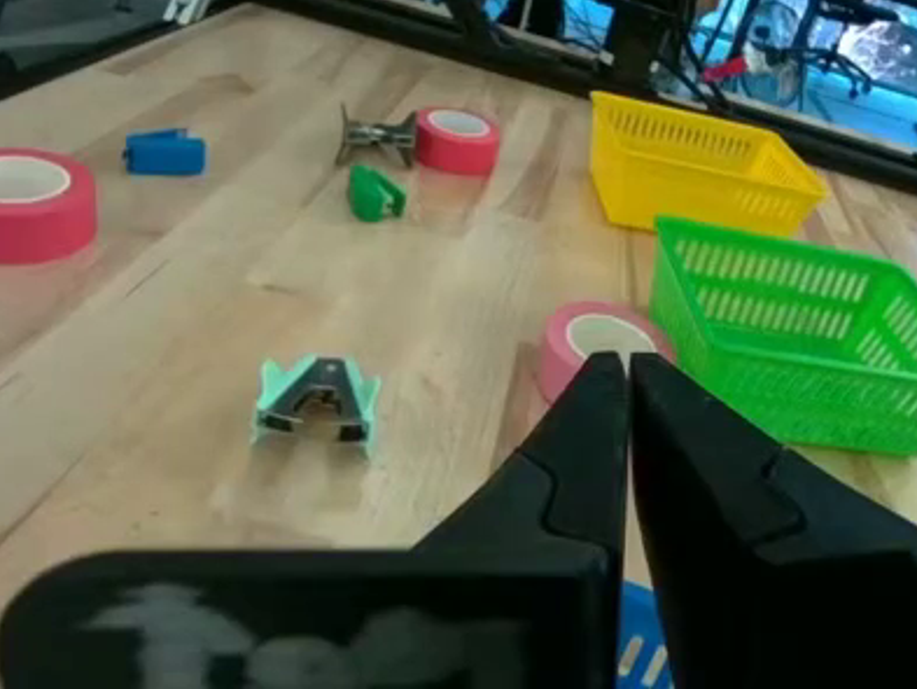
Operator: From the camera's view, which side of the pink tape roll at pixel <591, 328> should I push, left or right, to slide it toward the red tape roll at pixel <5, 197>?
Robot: right
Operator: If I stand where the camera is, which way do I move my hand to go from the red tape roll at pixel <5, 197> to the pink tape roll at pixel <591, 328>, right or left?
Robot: right
